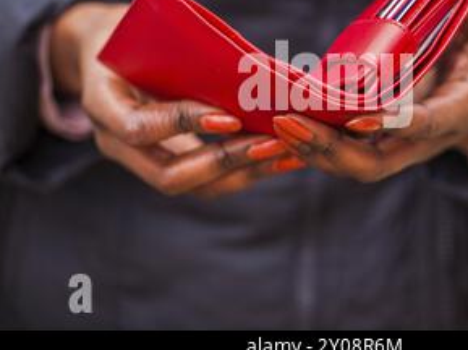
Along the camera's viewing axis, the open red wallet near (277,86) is 58.3 centimetres out.
